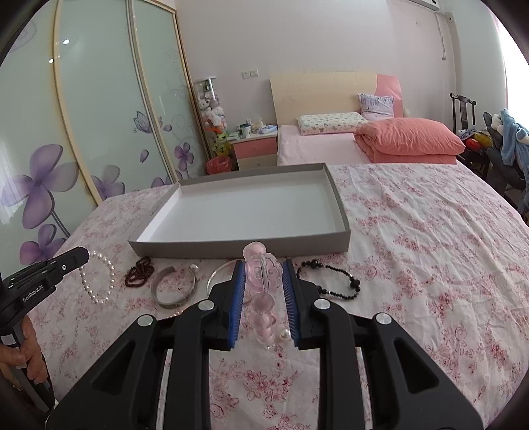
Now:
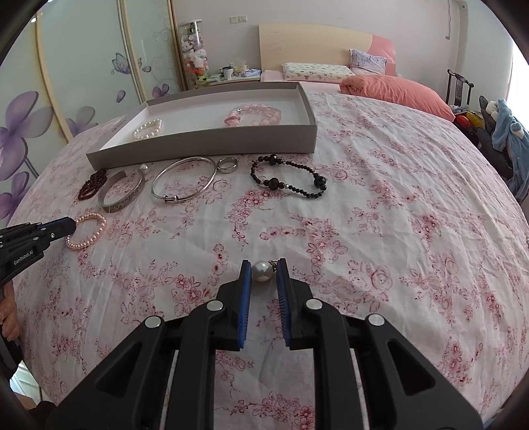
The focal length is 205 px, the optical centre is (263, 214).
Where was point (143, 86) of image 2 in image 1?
[165, 146]
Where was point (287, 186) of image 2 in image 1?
[328, 292]
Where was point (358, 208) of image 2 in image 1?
[386, 303]
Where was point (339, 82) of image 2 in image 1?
[353, 131]
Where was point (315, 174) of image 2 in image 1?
[351, 277]
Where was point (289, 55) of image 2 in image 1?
[302, 106]
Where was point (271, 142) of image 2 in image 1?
[312, 247]
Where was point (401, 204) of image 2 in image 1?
[421, 290]
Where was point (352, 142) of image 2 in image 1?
[380, 230]
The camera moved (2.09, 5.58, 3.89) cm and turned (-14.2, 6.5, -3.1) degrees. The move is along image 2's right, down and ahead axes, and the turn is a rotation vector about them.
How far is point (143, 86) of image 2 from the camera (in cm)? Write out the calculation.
In image 1: (165, 146)
Lens distortion: too large to triangulate
Depth ≈ 116.6 cm
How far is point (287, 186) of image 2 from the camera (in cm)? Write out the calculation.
In image 1: (328, 292)
Lens distortion: too large to triangulate
Depth ≈ 17.0 cm
